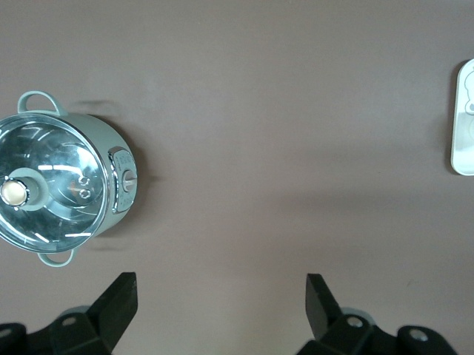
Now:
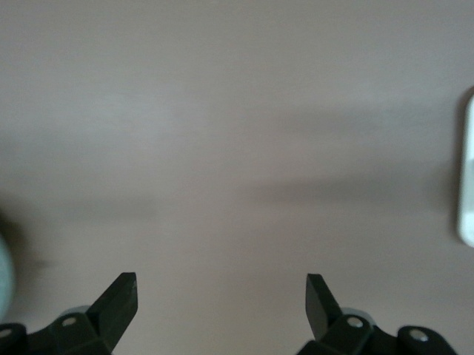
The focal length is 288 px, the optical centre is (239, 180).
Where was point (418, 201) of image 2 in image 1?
[423, 142]
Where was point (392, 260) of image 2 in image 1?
[403, 185]
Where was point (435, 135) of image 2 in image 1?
[435, 95]
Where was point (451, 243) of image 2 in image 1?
[446, 174]
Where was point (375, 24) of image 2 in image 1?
[395, 18]
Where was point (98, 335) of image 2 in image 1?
on the gripper
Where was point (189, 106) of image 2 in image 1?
[268, 69]
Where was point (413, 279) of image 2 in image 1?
[418, 201]
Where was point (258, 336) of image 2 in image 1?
[304, 240]
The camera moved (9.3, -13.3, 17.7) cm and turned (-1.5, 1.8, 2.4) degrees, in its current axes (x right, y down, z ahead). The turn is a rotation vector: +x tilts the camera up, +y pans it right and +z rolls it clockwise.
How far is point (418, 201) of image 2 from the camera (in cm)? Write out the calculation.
In image 1: (423, 142)
Lens distortion: small
Corrected for the turn = (423, 142) rotated by (1.5, -1.8, -2.4) degrees = (409, 128)
Disparity in y = 128 - 201 = -73 px
Pixels from centre = 128 - 180 = -52 px
Depth = (focal length * move down - pixels from centre * move ahead) / disparity = (288 * (-13.3) - (-52) * 17.7) / (-73) = (-3830.4 - (-920.4)) / (-73) = -2910 / (-73) = 39.9 cm
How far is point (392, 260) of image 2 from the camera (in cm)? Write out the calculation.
In image 1: (403, 185)
Lens distortion: small
Corrected for the turn = (403, 185) rotated by (1.5, -1.8, -2.4) degrees = (391, 171)
Disparity in y = 171 - 260 = -89 px
Pixels from centre = 171 - 180 = -9 px
Depth = (focal length * move down - pixels from centre * move ahead) / disparity = (288 * (-13.3) - (-9) * 17.7) / (-89) = (-3830.4 - (-159.3)) / (-89) = -3671.1 / (-89) = 41.2 cm
